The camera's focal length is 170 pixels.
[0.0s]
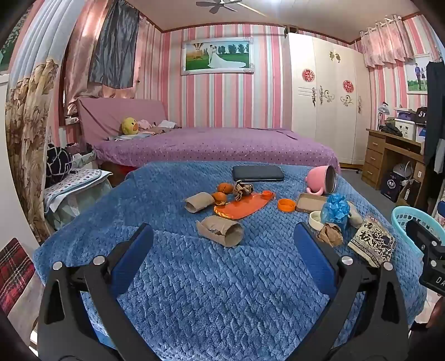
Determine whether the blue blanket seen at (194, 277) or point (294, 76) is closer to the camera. the blue blanket seen at (194, 277)
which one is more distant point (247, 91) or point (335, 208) point (247, 91)
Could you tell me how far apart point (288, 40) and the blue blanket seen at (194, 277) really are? approximately 9.7 ft
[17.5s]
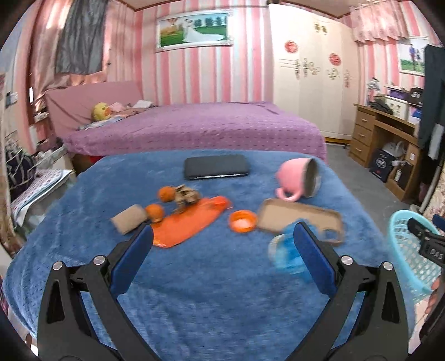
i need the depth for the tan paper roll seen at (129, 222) approximately 0.8 ft
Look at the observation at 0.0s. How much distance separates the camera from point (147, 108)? approximately 8.0 ft
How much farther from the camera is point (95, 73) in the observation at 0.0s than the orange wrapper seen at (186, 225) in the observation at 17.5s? 3.0 ft
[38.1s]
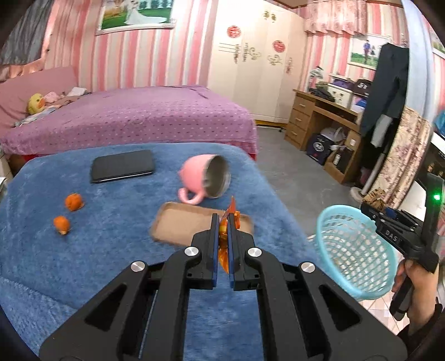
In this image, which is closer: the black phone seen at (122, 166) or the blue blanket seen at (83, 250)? the blue blanket
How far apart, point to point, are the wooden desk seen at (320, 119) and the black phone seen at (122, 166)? approximately 7.0 ft
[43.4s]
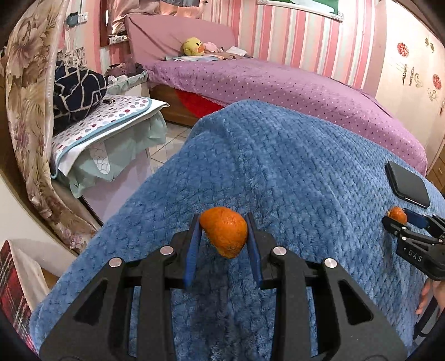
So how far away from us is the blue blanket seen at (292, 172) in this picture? approximately 0.6 ft
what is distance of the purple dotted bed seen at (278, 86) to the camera approximately 2.5 ft
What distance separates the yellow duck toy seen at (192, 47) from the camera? approximately 4.2 ft
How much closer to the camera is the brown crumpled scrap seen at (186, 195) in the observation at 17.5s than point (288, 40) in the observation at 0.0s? 5.2 ft
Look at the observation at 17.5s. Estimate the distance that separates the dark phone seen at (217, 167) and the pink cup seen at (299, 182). approximately 0.6 ft
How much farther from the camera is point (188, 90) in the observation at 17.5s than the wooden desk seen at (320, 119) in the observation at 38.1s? 2.8 ft
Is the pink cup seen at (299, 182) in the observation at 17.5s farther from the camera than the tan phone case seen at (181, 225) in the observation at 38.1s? yes
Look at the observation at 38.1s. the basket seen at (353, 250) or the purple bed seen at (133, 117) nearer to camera the basket
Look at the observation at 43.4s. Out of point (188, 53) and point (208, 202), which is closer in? point (208, 202)
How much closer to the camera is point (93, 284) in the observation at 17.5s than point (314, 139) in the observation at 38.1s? 5.9 ft
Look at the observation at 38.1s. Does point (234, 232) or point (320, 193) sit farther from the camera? point (320, 193)
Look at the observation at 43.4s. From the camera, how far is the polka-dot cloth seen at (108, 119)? approximately 1.2 ft
